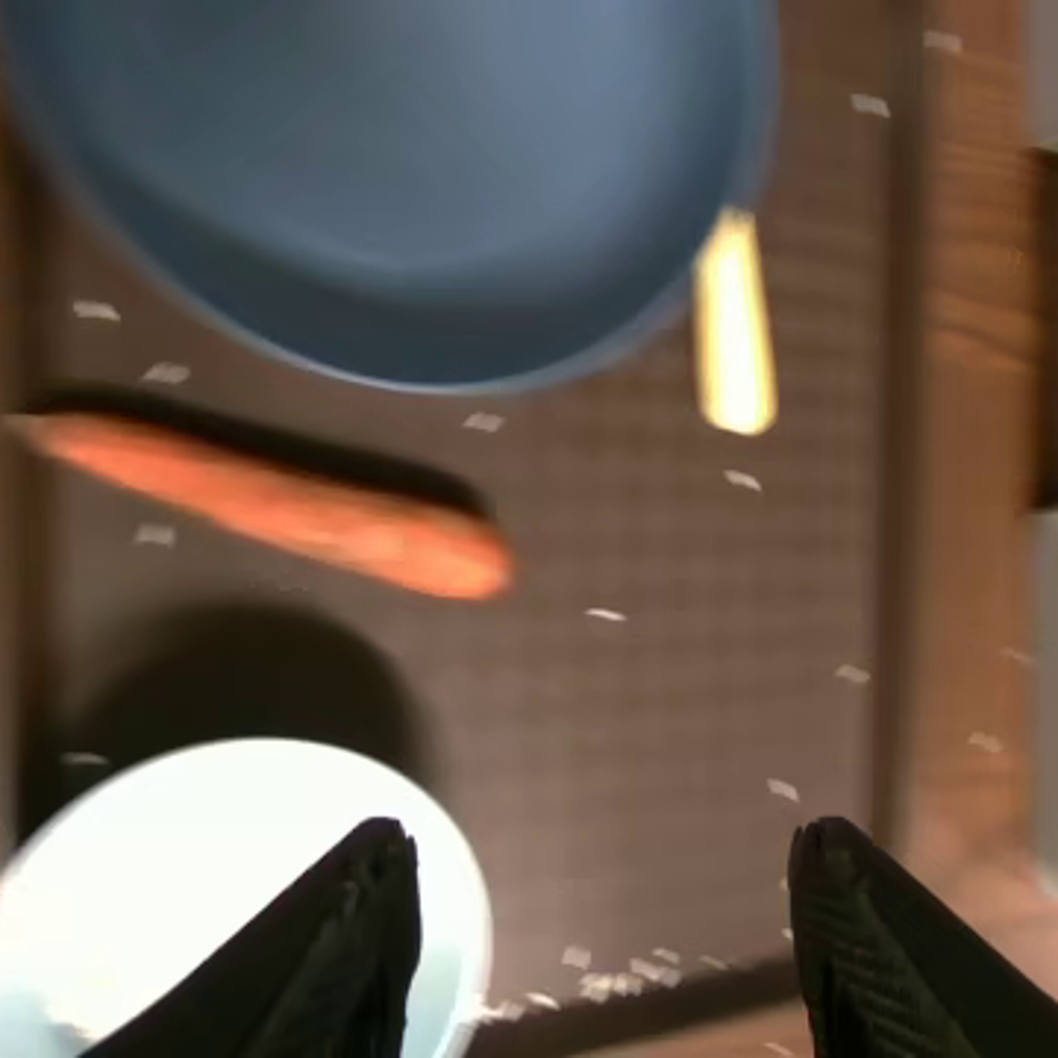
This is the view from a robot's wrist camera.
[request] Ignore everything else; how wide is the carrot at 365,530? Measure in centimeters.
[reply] 2.1
